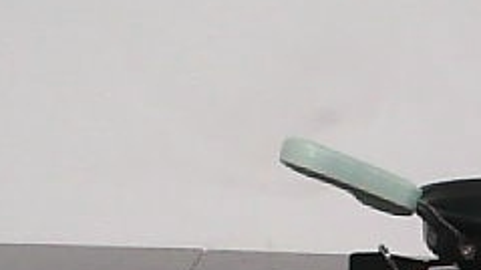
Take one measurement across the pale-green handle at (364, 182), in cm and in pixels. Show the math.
Actual size ≈ 6.5 cm
Endpoints: (280, 147), (418, 205)
Size in the image = √((418 - 280)² + (205 - 147)²) = 150 px
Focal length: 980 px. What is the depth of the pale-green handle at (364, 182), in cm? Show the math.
Depth = focal length × actual size / size in the image = 980 × 6.5 / 150 = 42.5 cm
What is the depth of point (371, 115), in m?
0.721
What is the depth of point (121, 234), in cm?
74.2
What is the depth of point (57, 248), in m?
0.738
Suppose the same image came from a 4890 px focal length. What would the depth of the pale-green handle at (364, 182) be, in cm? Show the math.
Depth = focal length × actual size / size in the image = 4890 × 6.5 / 150 = 211.9 cm
